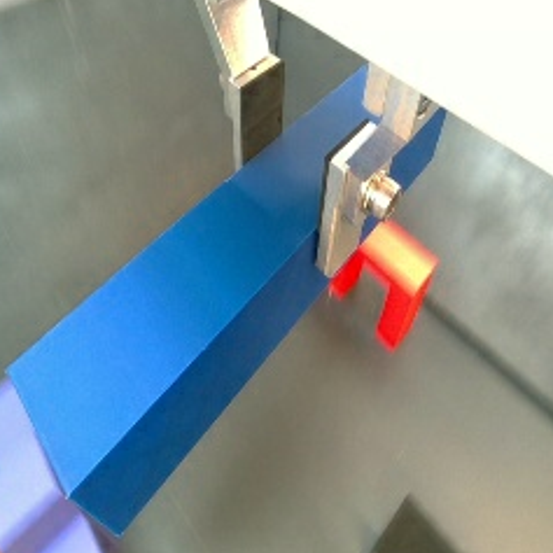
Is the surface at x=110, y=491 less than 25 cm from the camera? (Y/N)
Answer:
Y
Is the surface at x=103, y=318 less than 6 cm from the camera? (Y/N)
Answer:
N
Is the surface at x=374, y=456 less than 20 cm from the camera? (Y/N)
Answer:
N
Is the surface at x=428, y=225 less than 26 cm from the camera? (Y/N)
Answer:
N
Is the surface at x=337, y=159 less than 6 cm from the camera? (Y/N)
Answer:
N
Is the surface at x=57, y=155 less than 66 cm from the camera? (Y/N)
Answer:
Y
